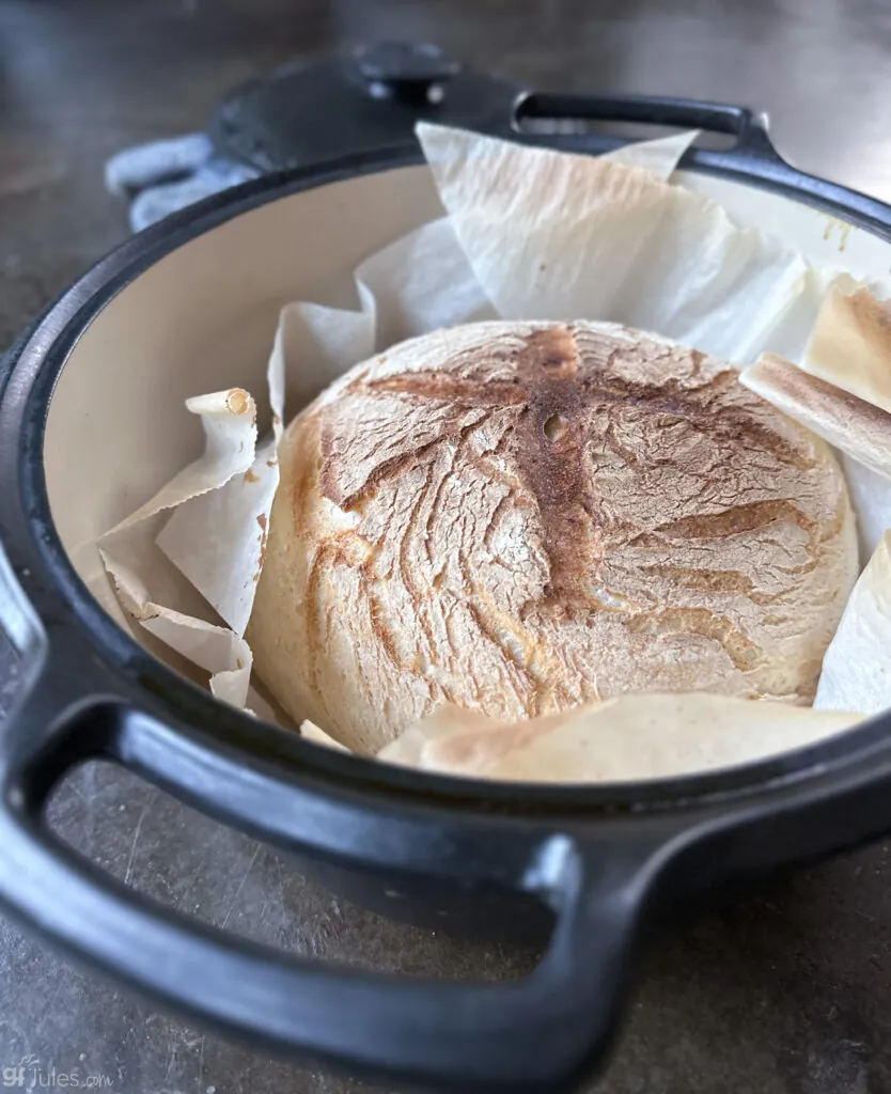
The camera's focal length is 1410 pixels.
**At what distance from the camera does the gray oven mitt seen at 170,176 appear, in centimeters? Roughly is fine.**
88cm

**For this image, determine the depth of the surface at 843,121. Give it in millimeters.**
1030mm

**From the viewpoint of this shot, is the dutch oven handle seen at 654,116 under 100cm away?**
Yes

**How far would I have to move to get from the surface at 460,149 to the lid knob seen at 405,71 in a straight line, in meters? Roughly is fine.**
0.18m

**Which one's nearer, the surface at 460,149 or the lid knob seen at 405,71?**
The surface at 460,149

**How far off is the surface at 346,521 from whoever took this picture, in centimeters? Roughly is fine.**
57cm

